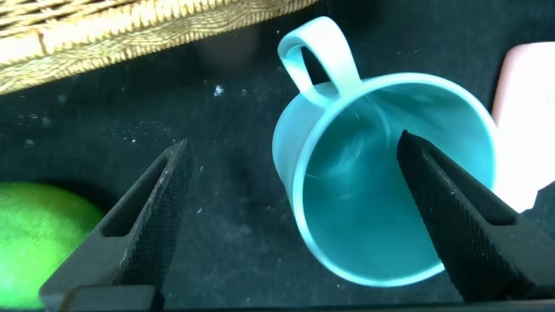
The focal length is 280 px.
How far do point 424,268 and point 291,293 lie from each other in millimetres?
132

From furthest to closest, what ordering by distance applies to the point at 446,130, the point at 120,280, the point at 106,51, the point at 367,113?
the point at 367,113
the point at 106,51
the point at 446,130
the point at 120,280

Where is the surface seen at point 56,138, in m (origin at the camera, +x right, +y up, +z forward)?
(-0.129, 0.010, 0.166)

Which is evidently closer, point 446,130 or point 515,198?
point 446,130

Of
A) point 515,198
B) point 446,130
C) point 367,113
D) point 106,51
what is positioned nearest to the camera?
point 446,130

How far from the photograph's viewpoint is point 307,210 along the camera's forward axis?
14.7cm

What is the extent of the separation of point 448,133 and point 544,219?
20.2 cm

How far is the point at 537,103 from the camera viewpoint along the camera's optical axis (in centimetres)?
17.5

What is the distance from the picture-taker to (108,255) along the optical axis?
6.9cm

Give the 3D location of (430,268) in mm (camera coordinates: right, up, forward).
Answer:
(62, -45, 109)

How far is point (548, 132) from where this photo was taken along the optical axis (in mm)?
181

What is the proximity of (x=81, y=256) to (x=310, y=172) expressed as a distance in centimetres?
13.8

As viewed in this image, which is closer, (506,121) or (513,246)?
(513,246)

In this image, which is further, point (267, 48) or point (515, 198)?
point (515, 198)

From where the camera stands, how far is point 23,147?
6.48 inches

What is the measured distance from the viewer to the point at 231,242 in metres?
0.199

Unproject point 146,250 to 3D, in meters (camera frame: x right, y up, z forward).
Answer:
(-0.035, -0.027, 0.078)

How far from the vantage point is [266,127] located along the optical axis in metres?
0.182

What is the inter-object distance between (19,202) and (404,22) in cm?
23.5

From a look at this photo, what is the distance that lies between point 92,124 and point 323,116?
0.480 feet

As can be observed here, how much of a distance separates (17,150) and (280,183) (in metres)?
0.161

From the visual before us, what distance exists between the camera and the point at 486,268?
73mm

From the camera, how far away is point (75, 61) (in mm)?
140
